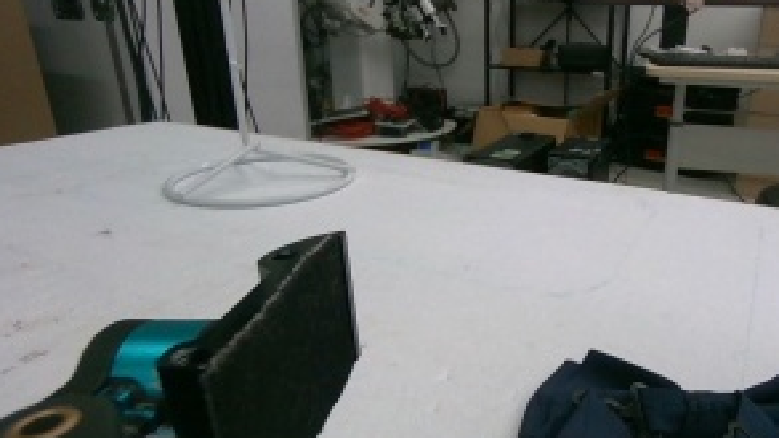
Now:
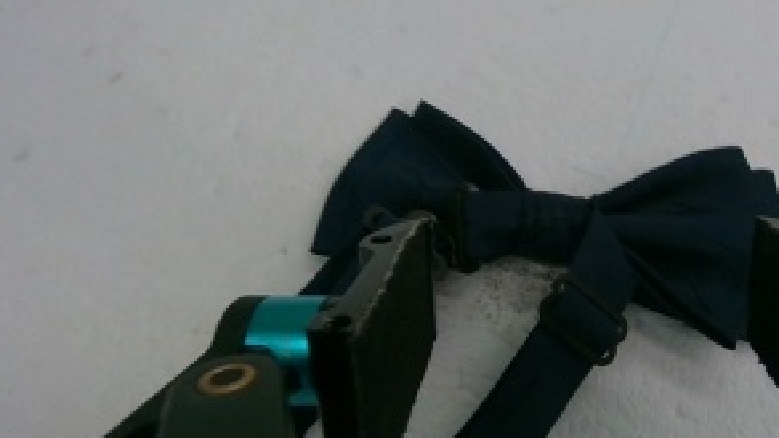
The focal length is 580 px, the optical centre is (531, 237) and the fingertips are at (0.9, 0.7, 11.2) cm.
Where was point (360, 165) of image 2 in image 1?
[547, 391]
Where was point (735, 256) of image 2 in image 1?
out of view
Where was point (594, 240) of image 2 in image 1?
[748, 409]
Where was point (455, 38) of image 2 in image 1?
[599, 328]
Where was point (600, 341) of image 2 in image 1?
out of view
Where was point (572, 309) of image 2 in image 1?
out of view
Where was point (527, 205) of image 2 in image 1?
[688, 396]
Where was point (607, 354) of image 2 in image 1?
out of view
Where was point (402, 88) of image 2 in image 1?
[566, 354]
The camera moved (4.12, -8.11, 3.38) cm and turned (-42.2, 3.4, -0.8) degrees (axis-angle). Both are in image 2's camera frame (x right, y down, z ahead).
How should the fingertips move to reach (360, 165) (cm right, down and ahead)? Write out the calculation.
Match in image 1: (547, 391)
Lens distortion: small
Corrected for the turn = (547, 391) rotated by (42.2, -3.4, 0.8) degrees = (512, -63)
Parallax in y = -63 − 165 = -228 px
Pixels from centre = -63 − 237 = -300 px
Depth = (focal length × move down − pixels from centre × move ahead) / parallax = (580 × (-8.11) − (-300) × 3.38) / (-228) = (-4703.8 − (-1014)) / (-228) = -3689.8 / (-228) = 16.2 cm
Right of the camera = (x − centre x) × depth / focal length = (360 − 531) × 16.2 / 580 = -4.8 cm
Down from the camera = (y − centre y) × depth / focal length = (165 − 237) × 16.2 / 580 = -2.0 cm
Offset = (right, down, depth) − fingertips = (-4.8, -2.0, 16.2) − (0.9, 0.7, 11.2) = (-5.7, -2.7, 5.0) cm
Between the fingers? no
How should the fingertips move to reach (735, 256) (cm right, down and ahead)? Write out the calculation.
Match in image 1: out of view, so can't triangulate
Depth by eye ≈ 14.0 cm
Right of the camera = (x − centre x) × depth / focal length = (735 − 531) × 14.0 / 580 = 4.9 cm
Down from the camera = (y − centre y) × depth / focal length = (256 − 237) × 14.0 / 580 = 0.5 cm
Offset = (right, down, depth) − fingertips = (4.9, 0.5, 14.0) − (0.9, 0.7, 11.2) = (4.0, -0.2, 2.8) cm
Between the fingers? no
